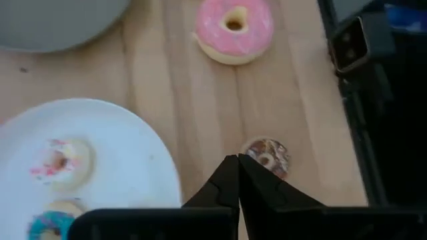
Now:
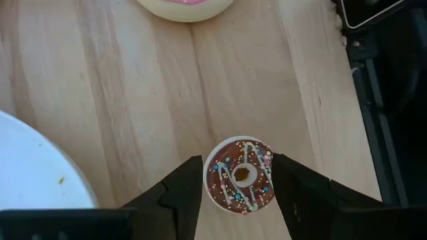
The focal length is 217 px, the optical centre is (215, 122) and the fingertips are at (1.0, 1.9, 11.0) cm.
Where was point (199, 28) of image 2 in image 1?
[240, 69]
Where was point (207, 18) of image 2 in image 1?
[245, 63]
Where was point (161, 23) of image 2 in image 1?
[217, 64]
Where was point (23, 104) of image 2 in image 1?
[134, 108]
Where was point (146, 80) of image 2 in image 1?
[205, 98]
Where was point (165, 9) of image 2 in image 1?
[219, 56]
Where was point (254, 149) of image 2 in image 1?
[272, 144]
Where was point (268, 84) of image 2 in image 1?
[283, 105]
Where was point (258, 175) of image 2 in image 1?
[274, 160]
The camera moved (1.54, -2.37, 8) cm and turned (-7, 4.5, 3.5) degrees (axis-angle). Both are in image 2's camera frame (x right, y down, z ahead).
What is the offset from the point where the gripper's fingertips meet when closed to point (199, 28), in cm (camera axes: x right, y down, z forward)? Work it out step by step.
Same point in image 1: (240, 69)
Lens distortion: small
Corrected for the turn = (240, 69) rotated by (7, -4.5, -3.5) degrees = (219, 39)
Disparity in x = 219 - 199 = 20 px
Pixels from centre = 219 - 215 = 4 px
Depth = (focal length * move right - pixels from centre * move ahead) / disparity = (217 * 1.54 - 4 * 8) / 20 = (334.18 - 32) / 20 = 302.18 / 20 = 15.1 cm
Right of the camera = (x - centre x) * depth / focal length = (199 - 215) * 15.1 / 217 = -1.1 cm
Down from the camera = (y - centre y) * depth / focal length = (28 - 122) * 15.1 / 217 = -6.5 cm
Offset = (right, down, depth) - fingertips = (-1.1, -6.5, 15.1) - (1.0, 1.9, 11.0) = (-2.1, -8.4, 4.1) cm
Between the fingers? no
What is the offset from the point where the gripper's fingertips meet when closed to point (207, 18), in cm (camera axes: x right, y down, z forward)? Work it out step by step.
Same point in image 1: (245, 63)
Lens distortion: small, but the point shifts too little to triangulate reliably
Depth by eye ≈ 14.0 cm
Right of the camera = (x - centre x) * depth / focal length = (207 - 215) * 14.0 / 217 = -0.5 cm
Down from the camera = (y - centre y) * depth / focal length = (18 - 122) * 14.0 / 217 = -6.7 cm
Offset = (right, down, depth) - fingertips = (-0.5, -6.7, 14.0) - (1.0, 1.9, 11.0) = (-1.5, -8.6, 3.0) cm
Between the fingers? no
